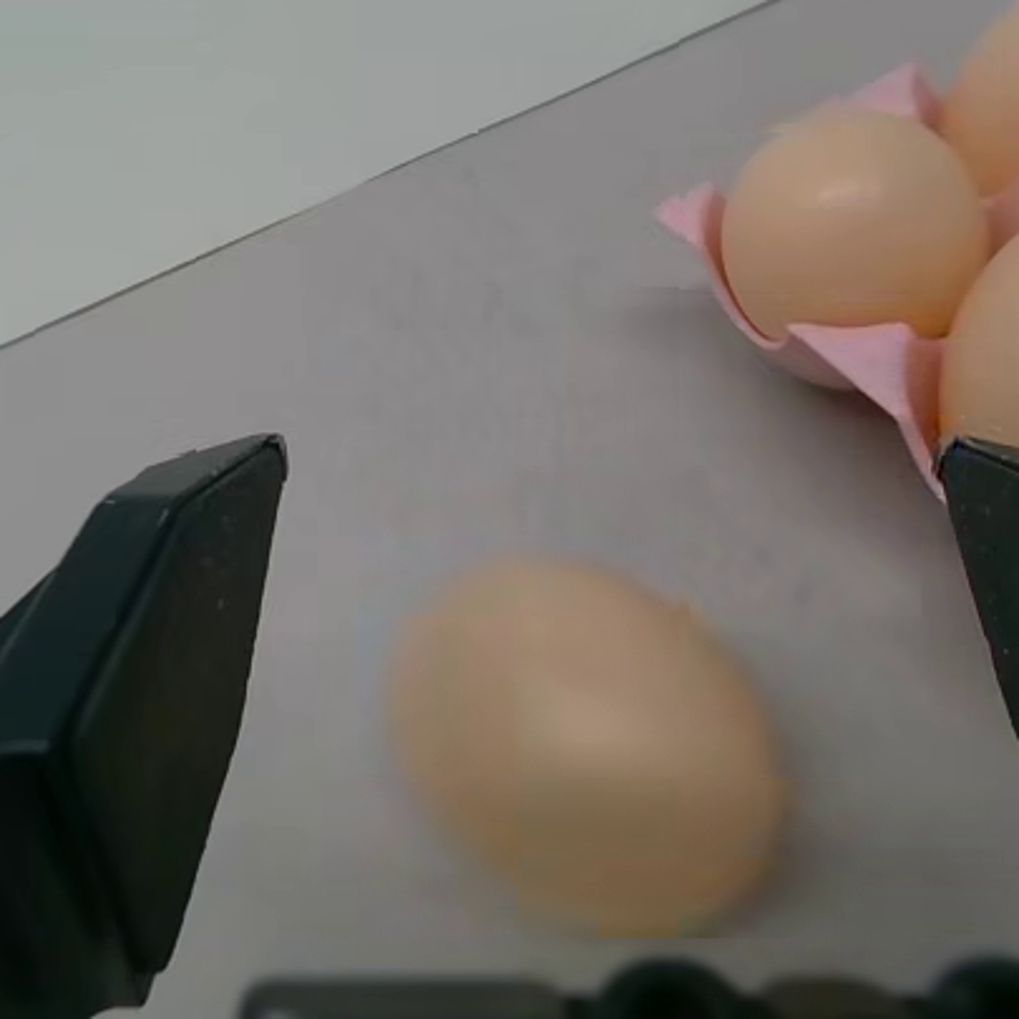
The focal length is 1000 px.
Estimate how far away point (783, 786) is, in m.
0.13
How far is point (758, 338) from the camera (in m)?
0.15
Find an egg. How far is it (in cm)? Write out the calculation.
Position in the image: (582, 735)
Opposite edges: (456, 586), (725, 909)
Span in the image = sqrt((725 - 456)^2 + (909 - 586)^2) = 420 px
Physical span ≈ 4.6 cm
Depth = focal length * physical span / span in the image = 1000 * 4.6 / 420 = 11.0 cm
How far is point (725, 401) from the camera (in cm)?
16.7
